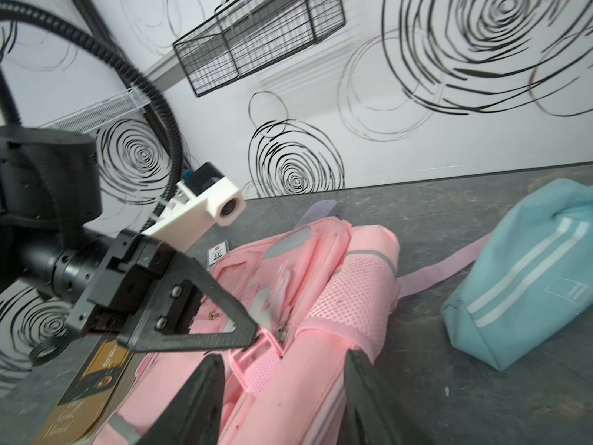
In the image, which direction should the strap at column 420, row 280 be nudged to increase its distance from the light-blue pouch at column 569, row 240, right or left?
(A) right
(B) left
B
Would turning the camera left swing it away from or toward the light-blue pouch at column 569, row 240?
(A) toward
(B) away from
B
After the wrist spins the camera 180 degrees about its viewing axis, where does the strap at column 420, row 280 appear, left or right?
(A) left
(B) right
A
